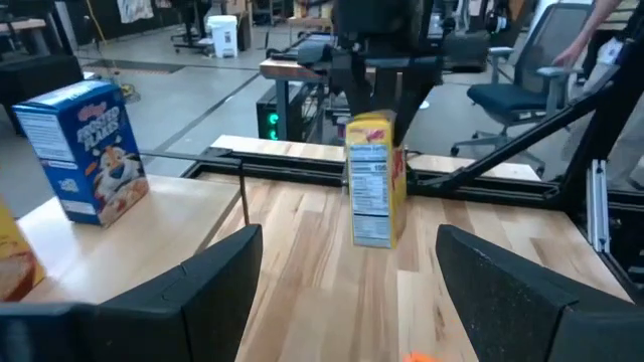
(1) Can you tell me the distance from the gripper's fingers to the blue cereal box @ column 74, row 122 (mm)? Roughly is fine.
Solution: The separation between the fingertips and the blue cereal box measures 282mm.
